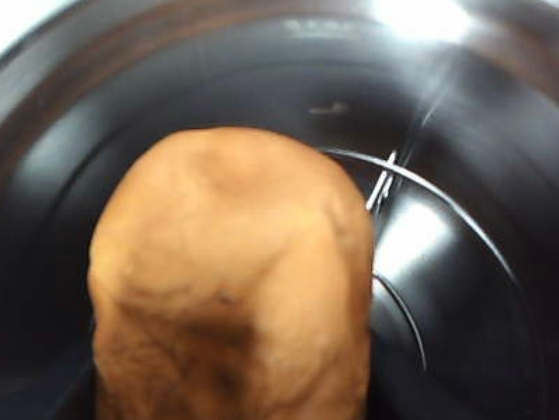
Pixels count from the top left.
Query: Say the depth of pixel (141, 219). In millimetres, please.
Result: ~93 mm.
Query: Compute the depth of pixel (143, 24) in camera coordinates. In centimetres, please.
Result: ~11.1 cm.
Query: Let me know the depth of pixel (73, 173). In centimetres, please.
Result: ~12.4 cm.
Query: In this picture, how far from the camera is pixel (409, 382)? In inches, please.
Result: ~3.9 in.
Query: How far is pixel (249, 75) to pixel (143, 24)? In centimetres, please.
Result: ~2.3 cm.
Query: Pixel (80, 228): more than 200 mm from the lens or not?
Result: No.
